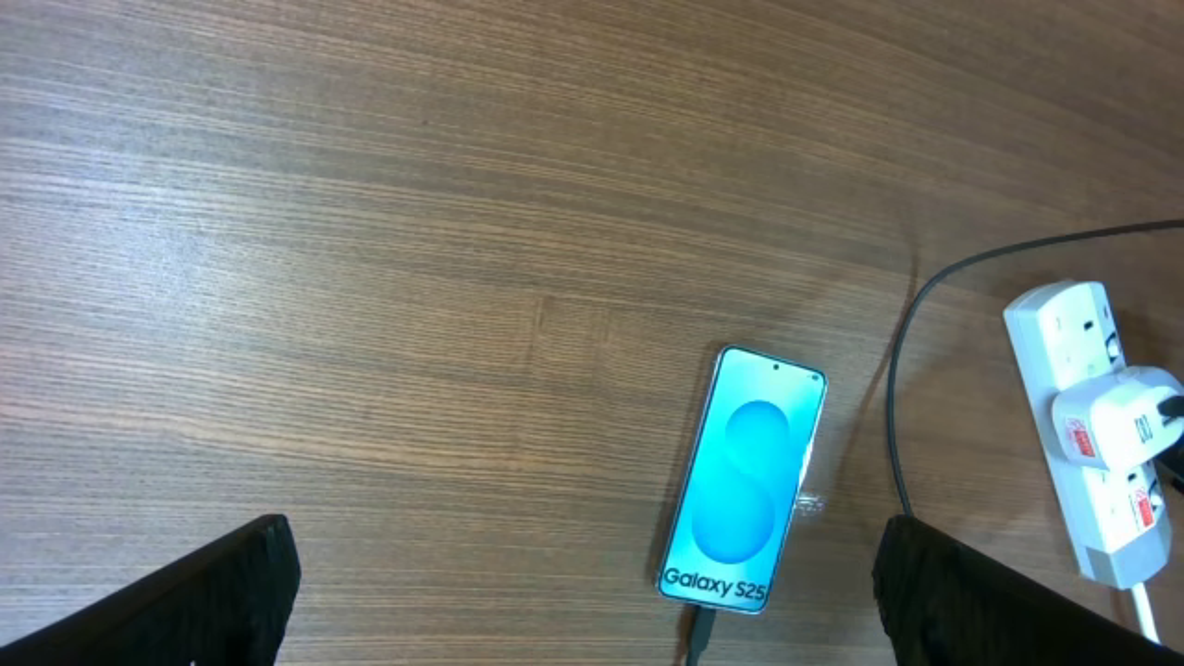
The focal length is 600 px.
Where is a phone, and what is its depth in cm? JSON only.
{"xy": [763, 407], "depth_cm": 34.1}
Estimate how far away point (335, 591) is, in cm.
30.0
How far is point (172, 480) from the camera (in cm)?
28.1
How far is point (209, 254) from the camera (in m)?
0.281
